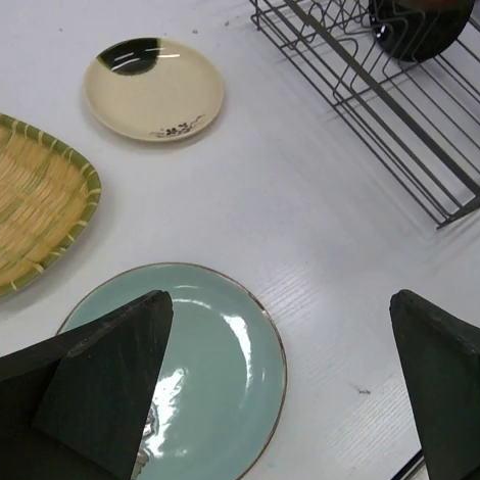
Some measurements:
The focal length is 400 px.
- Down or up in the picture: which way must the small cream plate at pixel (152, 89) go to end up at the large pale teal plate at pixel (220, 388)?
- down
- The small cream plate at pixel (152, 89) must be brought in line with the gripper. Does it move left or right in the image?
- right
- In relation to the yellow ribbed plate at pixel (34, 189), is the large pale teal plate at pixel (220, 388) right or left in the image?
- right
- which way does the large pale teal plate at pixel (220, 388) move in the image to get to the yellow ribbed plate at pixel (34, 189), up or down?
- up
